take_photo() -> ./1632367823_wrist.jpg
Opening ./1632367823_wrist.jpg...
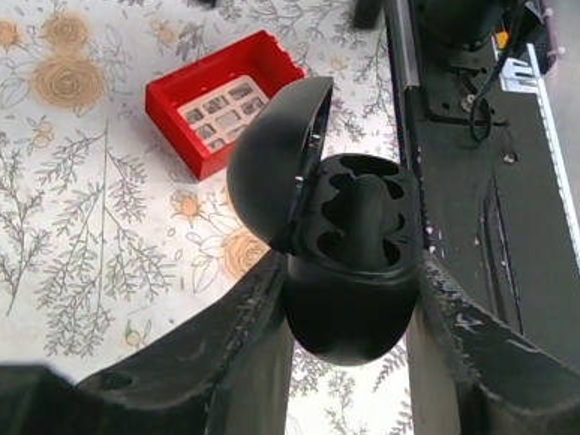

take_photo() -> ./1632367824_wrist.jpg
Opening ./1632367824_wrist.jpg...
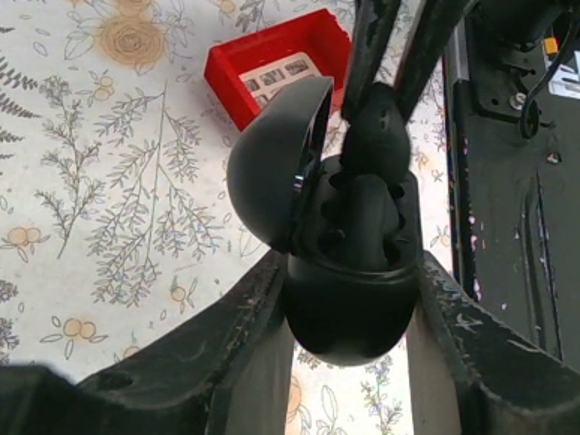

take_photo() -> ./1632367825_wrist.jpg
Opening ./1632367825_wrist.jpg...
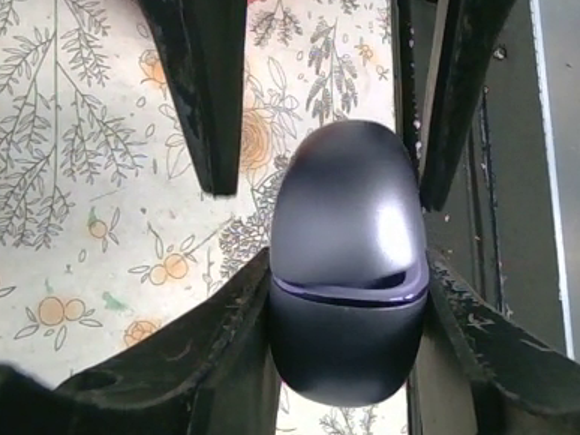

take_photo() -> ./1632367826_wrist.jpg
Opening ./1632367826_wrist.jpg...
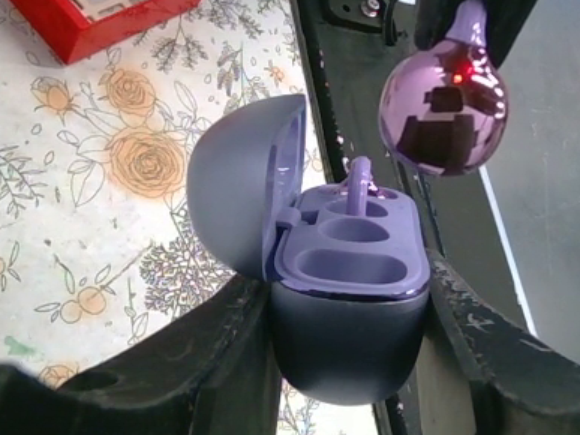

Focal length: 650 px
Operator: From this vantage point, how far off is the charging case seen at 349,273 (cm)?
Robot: 10.9 cm
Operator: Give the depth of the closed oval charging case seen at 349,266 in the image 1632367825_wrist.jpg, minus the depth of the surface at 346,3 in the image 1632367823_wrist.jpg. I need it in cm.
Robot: -42.4 cm
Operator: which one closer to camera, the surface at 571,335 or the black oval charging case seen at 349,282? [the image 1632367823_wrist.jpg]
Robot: the black oval charging case seen at 349,282
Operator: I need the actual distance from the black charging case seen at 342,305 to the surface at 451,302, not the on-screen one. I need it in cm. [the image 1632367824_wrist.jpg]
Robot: 1.8 cm
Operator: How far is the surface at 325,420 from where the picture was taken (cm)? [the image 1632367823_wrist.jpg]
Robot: 39.0 cm
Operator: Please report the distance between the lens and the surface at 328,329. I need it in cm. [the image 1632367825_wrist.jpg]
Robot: 10.3 cm
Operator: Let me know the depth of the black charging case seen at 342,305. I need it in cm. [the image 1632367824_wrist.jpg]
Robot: 10.6 cm
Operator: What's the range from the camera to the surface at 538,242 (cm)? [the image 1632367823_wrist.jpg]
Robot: 46.8 cm
